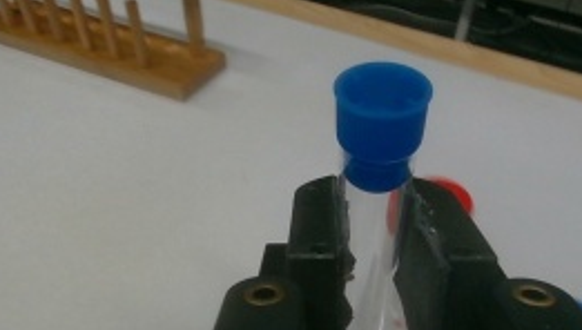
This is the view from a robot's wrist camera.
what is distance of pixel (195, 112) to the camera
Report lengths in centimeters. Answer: 39.9 cm
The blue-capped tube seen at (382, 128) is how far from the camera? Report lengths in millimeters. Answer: 70 mm
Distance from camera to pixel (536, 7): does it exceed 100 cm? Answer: Yes
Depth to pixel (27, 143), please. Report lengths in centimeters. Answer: 36.5 cm
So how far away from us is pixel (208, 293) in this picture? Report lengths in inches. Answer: 10.5 in
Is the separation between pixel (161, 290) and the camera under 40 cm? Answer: Yes
